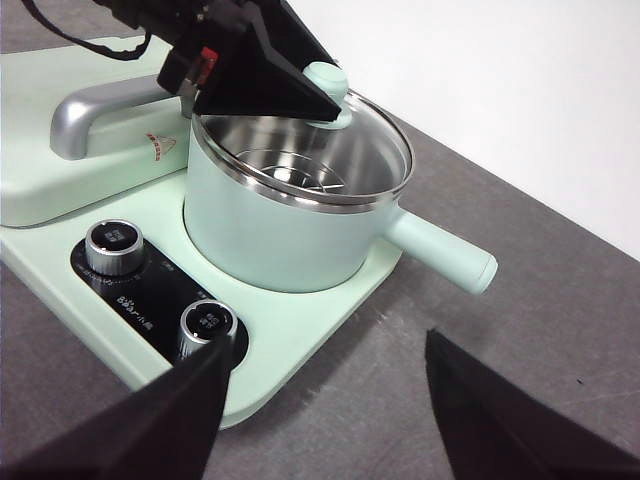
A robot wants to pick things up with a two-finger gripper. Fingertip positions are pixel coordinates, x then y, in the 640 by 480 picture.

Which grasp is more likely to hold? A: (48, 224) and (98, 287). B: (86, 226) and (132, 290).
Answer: B

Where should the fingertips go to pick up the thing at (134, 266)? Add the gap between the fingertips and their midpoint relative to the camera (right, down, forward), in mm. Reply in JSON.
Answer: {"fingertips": [[71, 269], [154, 243]], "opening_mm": 53, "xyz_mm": [-138, 11, 294]}

